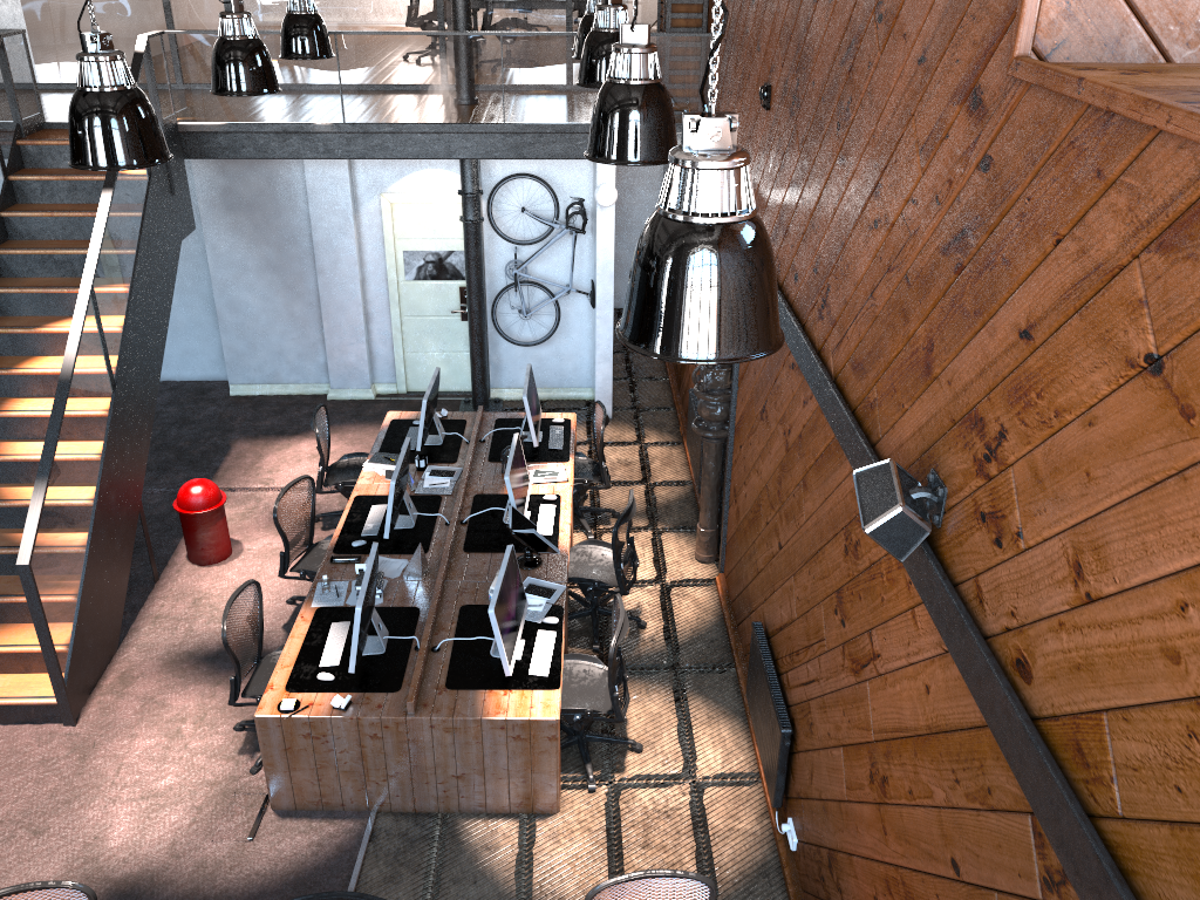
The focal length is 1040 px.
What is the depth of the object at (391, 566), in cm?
730.3
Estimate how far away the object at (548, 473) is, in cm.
848.1
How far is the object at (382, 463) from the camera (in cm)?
863.1
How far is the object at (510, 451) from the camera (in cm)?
850.9
